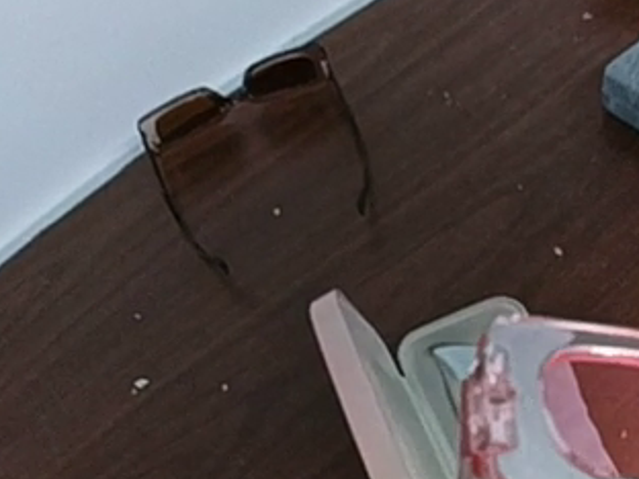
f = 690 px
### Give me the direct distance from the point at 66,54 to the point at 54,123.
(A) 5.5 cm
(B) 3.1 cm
(A)

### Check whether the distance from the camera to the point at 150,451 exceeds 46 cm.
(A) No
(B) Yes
(A)

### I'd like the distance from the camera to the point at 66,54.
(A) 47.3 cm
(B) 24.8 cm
(A)

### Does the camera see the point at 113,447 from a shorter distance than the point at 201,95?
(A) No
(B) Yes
(B)

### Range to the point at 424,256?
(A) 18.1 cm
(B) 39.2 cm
(B)

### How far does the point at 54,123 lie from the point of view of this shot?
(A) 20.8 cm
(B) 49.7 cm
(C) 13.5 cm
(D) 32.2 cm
(B)

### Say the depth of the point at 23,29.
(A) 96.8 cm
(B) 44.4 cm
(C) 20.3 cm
(B)

